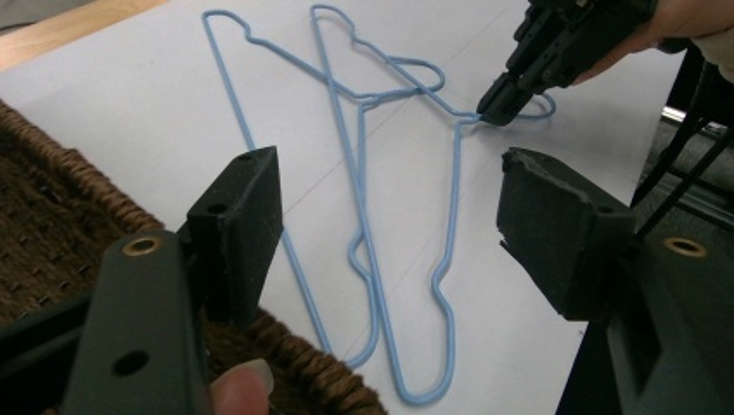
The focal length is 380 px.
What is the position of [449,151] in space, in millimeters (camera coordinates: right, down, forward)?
(69, -45, 307)

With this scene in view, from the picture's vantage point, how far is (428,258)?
246 mm

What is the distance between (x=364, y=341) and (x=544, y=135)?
23.9 centimetres

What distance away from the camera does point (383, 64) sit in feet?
1.220

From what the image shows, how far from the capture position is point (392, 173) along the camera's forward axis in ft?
0.941

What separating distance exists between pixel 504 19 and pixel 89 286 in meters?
0.484

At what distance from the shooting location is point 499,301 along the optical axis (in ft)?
0.758

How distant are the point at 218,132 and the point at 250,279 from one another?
24.6 centimetres

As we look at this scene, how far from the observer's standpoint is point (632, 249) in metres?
0.077

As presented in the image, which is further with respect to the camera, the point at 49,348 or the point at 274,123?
the point at 274,123

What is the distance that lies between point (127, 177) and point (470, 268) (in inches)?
9.75

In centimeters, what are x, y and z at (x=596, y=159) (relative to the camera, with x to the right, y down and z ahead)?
(19.4, -3.9, 31.2)

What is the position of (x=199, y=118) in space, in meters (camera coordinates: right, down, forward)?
(-0.136, -0.073, 0.309)

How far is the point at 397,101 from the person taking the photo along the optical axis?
34.0 cm

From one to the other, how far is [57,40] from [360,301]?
429 mm

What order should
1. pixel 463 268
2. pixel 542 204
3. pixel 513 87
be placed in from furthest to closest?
pixel 513 87
pixel 463 268
pixel 542 204

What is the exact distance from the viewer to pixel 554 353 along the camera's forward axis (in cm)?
21.4

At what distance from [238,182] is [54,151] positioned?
0.318ft

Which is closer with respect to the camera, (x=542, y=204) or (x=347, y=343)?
(x=542, y=204)

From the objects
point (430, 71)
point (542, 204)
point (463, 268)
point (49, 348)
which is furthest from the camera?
point (430, 71)

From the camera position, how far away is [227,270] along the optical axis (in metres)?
0.079

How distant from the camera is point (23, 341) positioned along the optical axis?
0.064 m

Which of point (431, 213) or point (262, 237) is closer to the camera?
point (262, 237)
